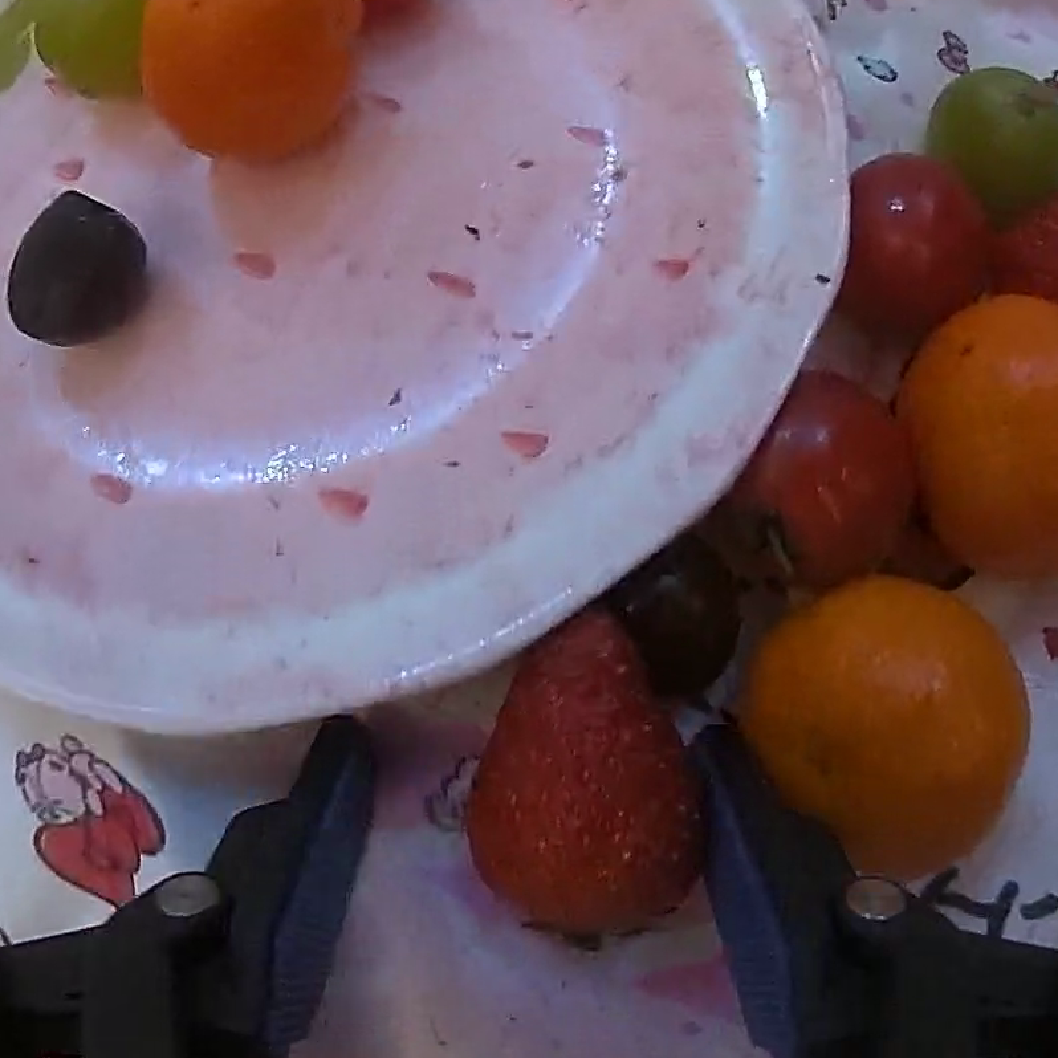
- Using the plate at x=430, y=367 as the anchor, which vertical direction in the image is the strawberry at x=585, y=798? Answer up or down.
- Down.
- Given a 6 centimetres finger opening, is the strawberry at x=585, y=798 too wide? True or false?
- False.
